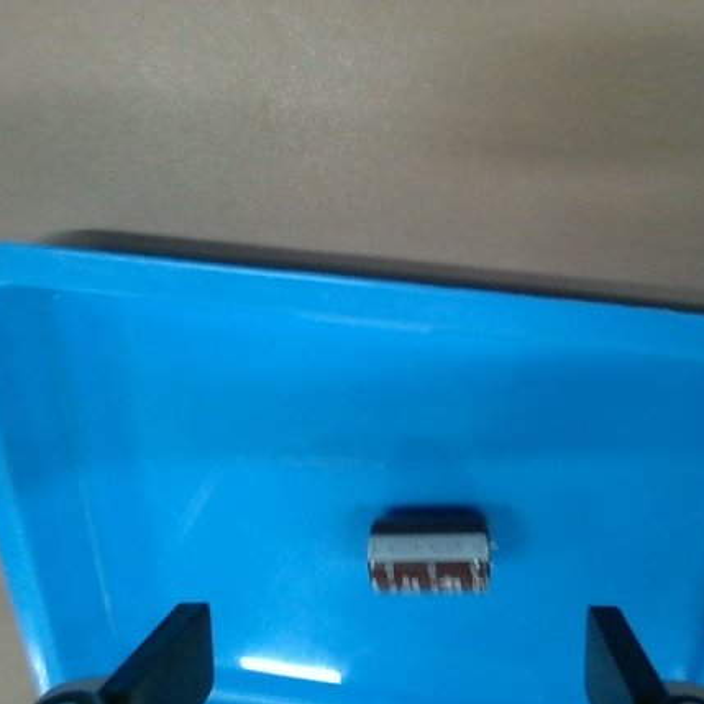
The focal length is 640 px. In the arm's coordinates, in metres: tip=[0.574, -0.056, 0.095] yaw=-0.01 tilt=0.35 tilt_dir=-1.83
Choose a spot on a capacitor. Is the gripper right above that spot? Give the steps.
Capacitor: at (430, 555)
Where the gripper would land: (433, 454)
Offset right in the image ≈ 0.000 m
Offset up in the image ≈ -0.034 m
Image right, in the arm's axes = (cos(yaw), sin(yaw)) = (cos(-0.01), sin(-0.01)) = (1.000, -0.010)
Image up, in the arm's axes = (-sin(yaw), cos(yaw)) = (0.010, 1.000)
Move = offset right * image right + offset up * image up = 0.000 * (1.000, -0.010) + (-0.034) * (0.010, 1.000) = (0.000, -0.034) m
Goal = tip + move = (0.574, -0.056) + (0.000, -0.034) = (0.574, -0.090) m
Length of the move = sqrt(0.000^2 + (-0.034)^2) = 0.034 m
Lined up (within 0.02 m)? 0.034 >= 0.02, so no
